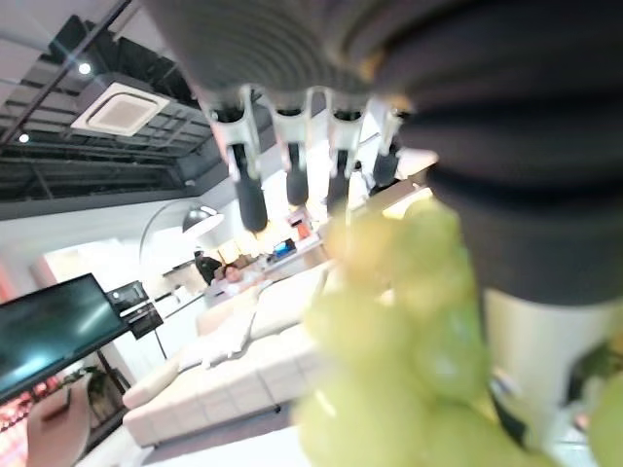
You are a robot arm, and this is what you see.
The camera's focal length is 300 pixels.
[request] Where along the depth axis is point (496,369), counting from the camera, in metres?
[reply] 0.066 m
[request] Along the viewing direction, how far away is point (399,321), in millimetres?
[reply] 76 mm
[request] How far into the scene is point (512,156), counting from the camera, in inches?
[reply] 1.5 in
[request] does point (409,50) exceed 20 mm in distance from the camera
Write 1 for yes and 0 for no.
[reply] 1
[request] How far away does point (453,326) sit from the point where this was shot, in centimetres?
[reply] 6.9 cm
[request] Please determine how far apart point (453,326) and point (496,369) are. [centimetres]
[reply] 1.2 cm
